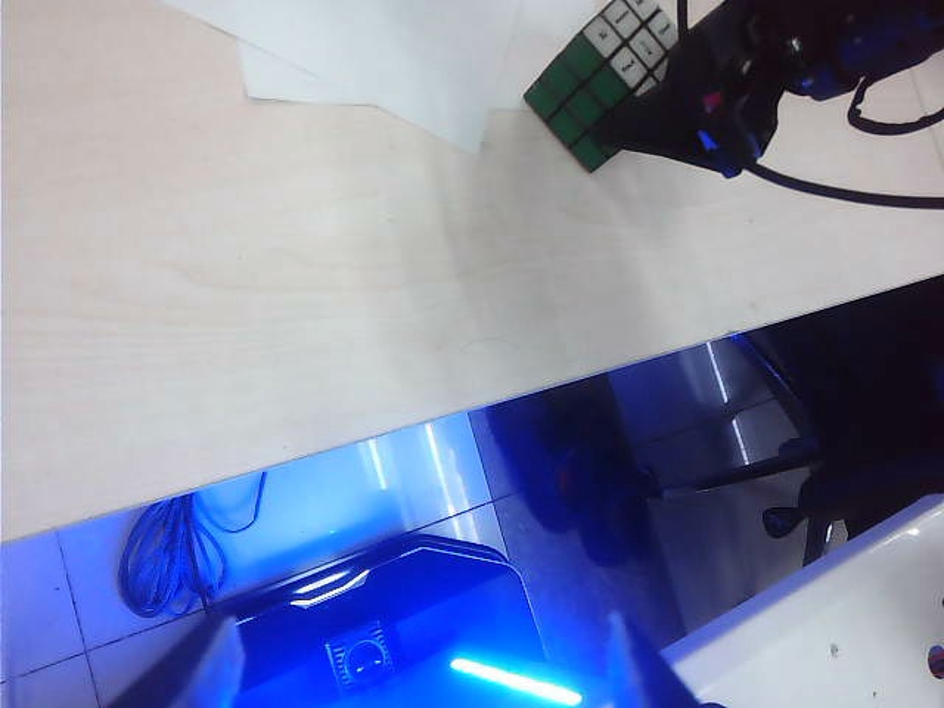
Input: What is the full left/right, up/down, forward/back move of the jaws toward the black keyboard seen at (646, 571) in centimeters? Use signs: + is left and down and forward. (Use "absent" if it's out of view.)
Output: absent
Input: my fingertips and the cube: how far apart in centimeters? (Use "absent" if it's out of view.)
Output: 30.9
